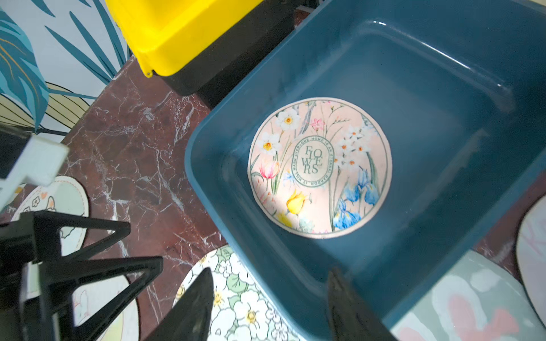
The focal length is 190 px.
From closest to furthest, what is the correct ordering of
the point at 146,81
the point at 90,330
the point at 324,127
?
the point at 90,330 < the point at 324,127 < the point at 146,81

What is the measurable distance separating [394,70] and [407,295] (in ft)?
0.823

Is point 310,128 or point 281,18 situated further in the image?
point 310,128

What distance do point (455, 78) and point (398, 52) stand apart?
0.075 m

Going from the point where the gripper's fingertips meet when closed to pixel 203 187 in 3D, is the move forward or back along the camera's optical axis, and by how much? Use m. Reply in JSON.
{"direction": "forward", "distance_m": 0.110}

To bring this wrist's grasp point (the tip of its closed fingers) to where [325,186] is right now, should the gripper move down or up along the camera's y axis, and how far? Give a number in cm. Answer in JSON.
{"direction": "up", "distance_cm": 3.0}

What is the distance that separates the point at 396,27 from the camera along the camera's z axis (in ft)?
0.875

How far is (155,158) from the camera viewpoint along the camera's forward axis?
316 millimetres

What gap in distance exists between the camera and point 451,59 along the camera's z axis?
9.50 inches

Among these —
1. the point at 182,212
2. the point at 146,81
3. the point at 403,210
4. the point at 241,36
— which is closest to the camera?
the point at 241,36

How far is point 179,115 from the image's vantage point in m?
0.329

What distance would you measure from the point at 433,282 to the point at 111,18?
64.1 centimetres

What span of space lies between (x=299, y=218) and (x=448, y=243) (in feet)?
0.437

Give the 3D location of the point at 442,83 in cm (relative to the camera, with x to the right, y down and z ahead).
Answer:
(22.0, -9.9, 24.1)

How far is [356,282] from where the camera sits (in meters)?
0.198

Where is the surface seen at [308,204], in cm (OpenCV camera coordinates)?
(5.0, 4.1, 23.3)

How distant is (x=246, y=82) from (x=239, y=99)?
20 mm

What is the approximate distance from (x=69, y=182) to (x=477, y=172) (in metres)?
0.583

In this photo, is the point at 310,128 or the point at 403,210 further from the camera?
the point at 310,128

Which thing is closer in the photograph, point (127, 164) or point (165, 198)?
point (165, 198)

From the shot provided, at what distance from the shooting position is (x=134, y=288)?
158 millimetres

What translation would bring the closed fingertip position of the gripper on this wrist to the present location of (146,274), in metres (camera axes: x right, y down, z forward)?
(-0.105, 0.035, 0.070)

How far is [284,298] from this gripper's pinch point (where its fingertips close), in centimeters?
9.2

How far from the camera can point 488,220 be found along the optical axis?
0.144 m

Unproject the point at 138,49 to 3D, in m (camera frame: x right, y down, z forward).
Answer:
(-0.105, -0.090, 0.155)

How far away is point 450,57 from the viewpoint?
241 millimetres

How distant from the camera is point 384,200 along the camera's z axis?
217 millimetres
